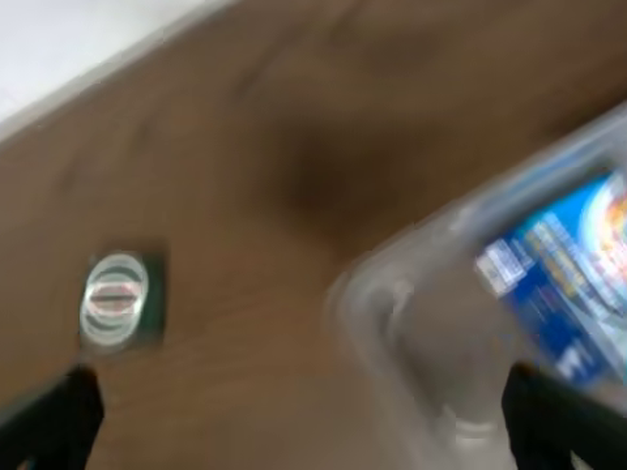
**Question:** Give me the range from the camera to the blue box at column 578, row 294.
**Answer:** 252 millimetres

**Question:** Compare point column 422, row 358 with point column 32, row 257: which one is closer to the camera?
**Answer:** Point column 422, row 358

**Question:** Now determine: point column 90, row 201 or point column 537, row 196, which is farther from the camera?
**Answer:** Point column 90, row 201

**Question:** Can you tell how far point column 507, row 161 is from the camera?
**Answer:** 308 millimetres

**Question:** Quick one: depth of point column 404, row 360?
**Answer:** 290 millimetres

**Question:** Depth reading at point column 515, row 280?
**Answer:** 269 millimetres

**Question:** How distant is point column 507, row 161 from the blue box at column 578, row 294?
**Answer:** 105 millimetres

**Question:** Taking depth into account, what's the distance between point column 537, row 196 and point column 422, row 358?
**Answer:** 129 millimetres

